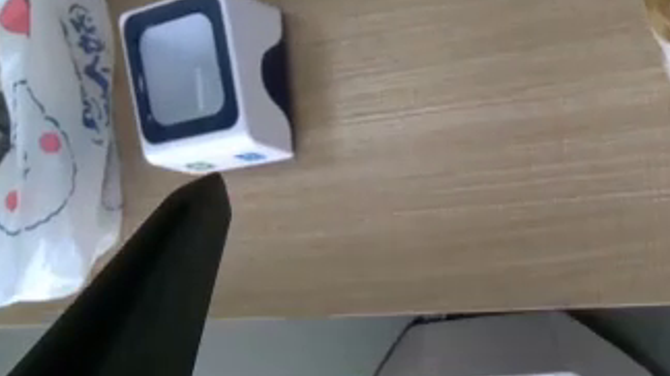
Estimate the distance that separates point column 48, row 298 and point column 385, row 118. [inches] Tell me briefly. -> I'd say 11.3 inches.
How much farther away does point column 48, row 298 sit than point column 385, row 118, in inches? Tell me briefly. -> By about 3.8 inches.
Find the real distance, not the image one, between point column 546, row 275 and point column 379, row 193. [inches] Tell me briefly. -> They're about 4.6 inches apart.
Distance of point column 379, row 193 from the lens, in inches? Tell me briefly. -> Roughly 16.7 inches.
